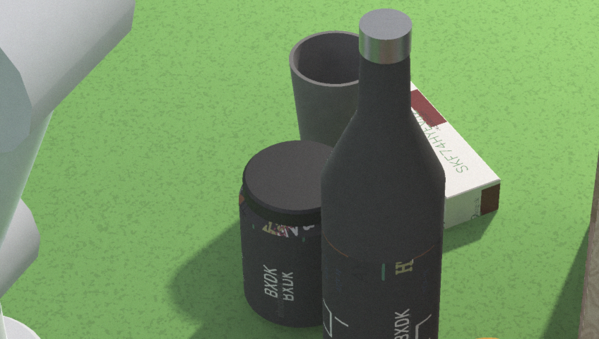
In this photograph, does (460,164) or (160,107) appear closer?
(460,164)

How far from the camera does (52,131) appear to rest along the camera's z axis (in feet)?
4.474

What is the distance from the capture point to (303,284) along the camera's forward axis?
1.158 m

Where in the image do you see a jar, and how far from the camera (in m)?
(283, 232), 1.131 m

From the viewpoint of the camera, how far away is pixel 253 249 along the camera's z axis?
115.7cm

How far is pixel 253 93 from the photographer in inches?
54.95

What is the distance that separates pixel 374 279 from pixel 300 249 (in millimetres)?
111

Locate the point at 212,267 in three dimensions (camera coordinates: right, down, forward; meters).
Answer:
(-0.064, 0.072, 1.242)

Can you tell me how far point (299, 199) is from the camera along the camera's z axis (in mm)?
1128

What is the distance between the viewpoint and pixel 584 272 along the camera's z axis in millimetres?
1230

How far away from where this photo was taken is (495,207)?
4.196ft

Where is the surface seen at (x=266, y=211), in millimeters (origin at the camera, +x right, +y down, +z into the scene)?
(-22, 28, 1127)

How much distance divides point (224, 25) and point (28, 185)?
9.94 inches

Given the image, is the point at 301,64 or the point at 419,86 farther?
the point at 419,86

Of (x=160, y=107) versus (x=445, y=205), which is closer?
(x=445, y=205)

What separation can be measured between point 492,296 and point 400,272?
19.8cm

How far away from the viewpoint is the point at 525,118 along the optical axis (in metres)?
1.365

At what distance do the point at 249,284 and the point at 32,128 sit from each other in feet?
1.194
